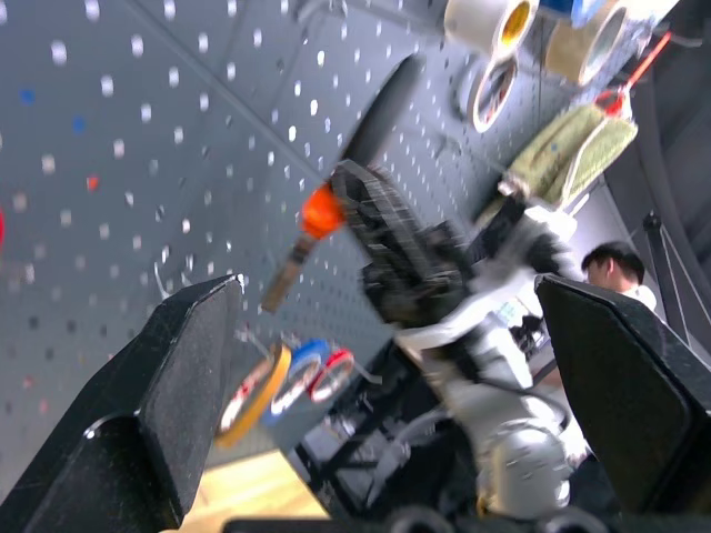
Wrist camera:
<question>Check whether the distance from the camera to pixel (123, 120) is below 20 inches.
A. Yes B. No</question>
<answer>A.</answer>
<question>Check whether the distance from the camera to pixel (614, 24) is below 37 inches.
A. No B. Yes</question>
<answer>B.</answer>
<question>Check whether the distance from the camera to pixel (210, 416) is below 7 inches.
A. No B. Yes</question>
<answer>B.</answer>
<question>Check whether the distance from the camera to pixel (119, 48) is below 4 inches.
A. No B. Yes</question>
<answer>A.</answer>
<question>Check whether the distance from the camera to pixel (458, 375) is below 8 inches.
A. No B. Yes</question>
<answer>A.</answer>
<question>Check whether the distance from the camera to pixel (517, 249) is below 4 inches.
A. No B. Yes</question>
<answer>A.</answer>
